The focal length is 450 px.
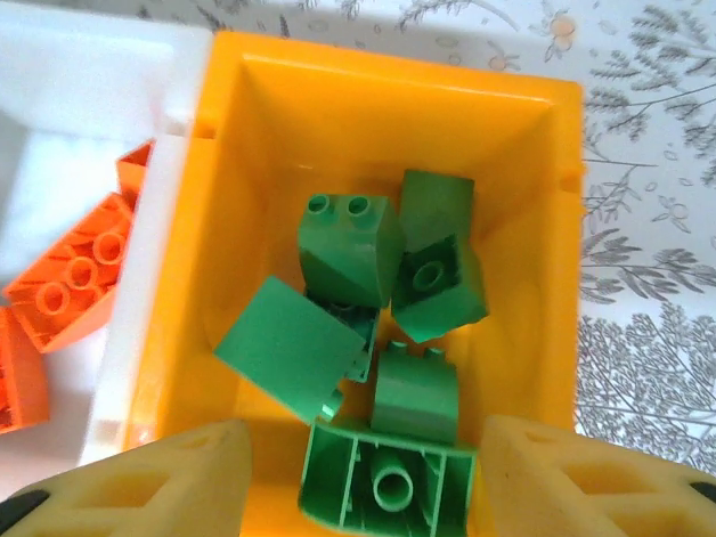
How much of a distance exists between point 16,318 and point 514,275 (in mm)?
194

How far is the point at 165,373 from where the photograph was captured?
0.392 ft

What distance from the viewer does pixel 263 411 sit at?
19.0cm

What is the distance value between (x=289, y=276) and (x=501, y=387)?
10.2cm

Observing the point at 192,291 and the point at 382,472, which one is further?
the point at 382,472

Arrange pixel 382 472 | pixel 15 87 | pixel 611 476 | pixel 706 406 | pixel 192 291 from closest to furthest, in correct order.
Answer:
pixel 611 476, pixel 192 291, pixel 382 472, pixel 15 87, pixel 706 406

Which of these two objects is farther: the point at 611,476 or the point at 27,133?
the point at 27,133

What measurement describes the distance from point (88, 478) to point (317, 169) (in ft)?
0.518

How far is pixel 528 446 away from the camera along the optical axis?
0.245 ft

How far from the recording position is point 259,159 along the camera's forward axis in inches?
6.50

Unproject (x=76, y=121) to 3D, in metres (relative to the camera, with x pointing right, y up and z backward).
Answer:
(-0.124, 0.065, -0.196)

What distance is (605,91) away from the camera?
0.228 m

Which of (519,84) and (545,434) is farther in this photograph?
(519,84)

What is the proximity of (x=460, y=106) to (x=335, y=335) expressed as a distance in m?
0.085

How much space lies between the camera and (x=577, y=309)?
128mm

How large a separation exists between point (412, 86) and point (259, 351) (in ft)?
0.316

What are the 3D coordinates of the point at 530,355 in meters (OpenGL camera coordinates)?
(0.052, -0.026, -0.133)

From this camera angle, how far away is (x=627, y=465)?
6.9 centimetres

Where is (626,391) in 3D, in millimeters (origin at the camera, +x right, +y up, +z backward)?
(122, -56, -200)

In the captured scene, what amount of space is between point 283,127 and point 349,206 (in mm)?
41

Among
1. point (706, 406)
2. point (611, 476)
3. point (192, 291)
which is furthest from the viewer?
point (706, 406)

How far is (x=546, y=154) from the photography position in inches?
5.49

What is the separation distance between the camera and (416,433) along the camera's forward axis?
6.31 inches
